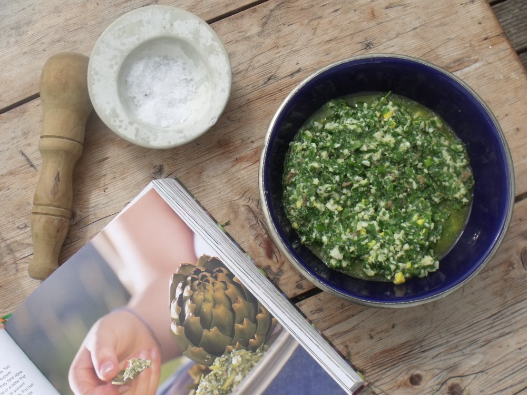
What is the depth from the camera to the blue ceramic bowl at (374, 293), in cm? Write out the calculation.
Edge pixels: (258, 182), (515, 182)
Physical size across the line of sight ≈ 21.6 cm
Apparent size = 515 - 258 = 257 px
Focal length ≈ 520 px
Depth = focal length * physical size / apparent size = 520 * 21.6 / 257 = 43.7 cm
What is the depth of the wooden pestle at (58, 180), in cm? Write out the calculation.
Edge pixels: (68, 51), (53, 270)
Physical size across the line of sight ≈ 20.1 cm
Apparent size = sqrt((68 - 53)^2 + (270 - 51)^2) = 220 px
Depth = focal length * physical size / apparent size = 520 * 20.1 / 220 = 47.5 cm
